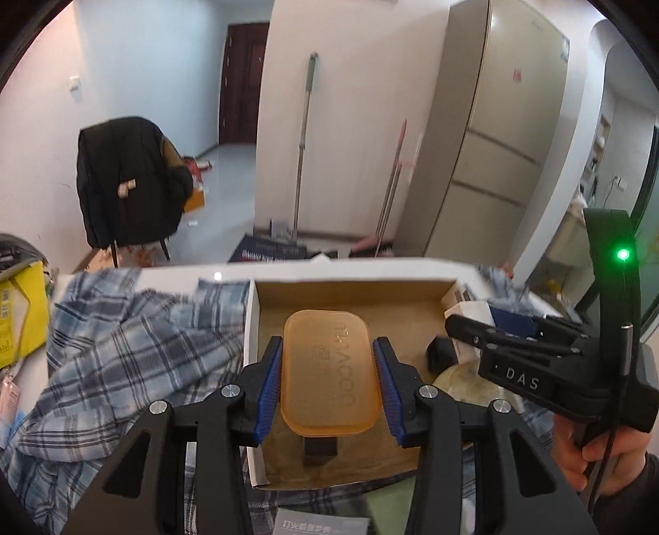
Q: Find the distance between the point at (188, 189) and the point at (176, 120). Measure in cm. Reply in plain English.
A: The point at (176, 120) lies at a distance from the point at (188, 189) of about 195.0 cm.
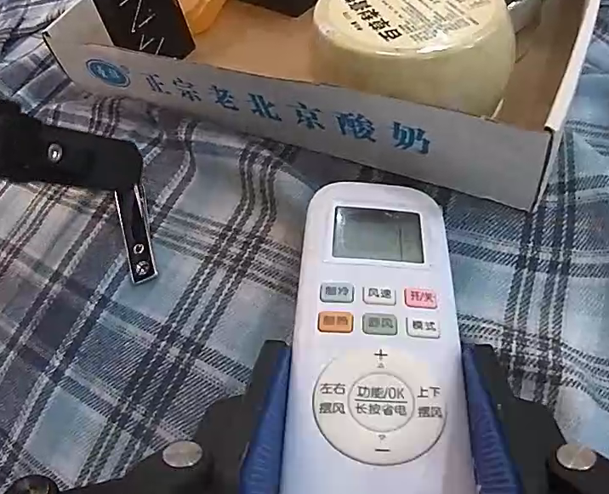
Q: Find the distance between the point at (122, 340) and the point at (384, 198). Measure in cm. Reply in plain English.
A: The point at (384, 198) lies at a distance from the point at (122, 340) of about 9.7 cm.
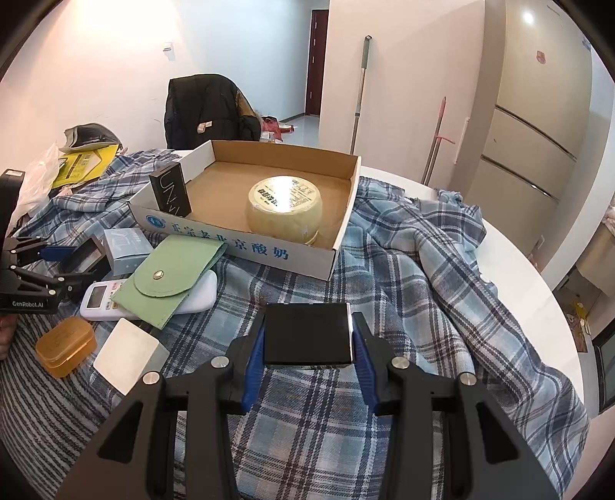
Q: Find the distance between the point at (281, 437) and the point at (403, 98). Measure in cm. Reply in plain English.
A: The point at (403, 98) lies at a distance from the point at (281, 437) of about 156.0 cm.
